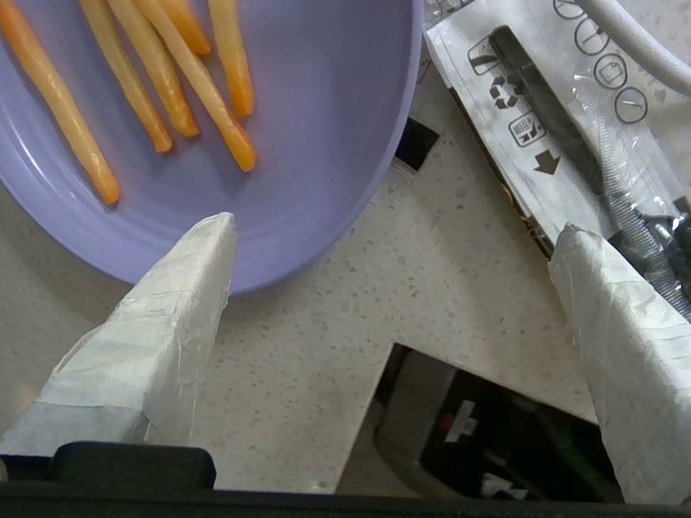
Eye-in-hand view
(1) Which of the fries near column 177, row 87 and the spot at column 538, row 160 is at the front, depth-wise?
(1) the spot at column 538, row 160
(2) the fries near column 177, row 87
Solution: 1
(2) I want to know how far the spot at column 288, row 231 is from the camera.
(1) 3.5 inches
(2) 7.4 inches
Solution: 2
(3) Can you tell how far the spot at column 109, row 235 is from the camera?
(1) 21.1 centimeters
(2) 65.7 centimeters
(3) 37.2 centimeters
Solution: 1
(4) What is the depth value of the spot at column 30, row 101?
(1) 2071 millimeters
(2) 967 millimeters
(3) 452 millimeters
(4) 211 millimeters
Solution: 4
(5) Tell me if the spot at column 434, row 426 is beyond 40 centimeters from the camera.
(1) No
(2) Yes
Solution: 1
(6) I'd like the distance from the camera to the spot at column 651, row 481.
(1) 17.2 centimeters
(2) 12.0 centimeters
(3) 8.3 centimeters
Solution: 3
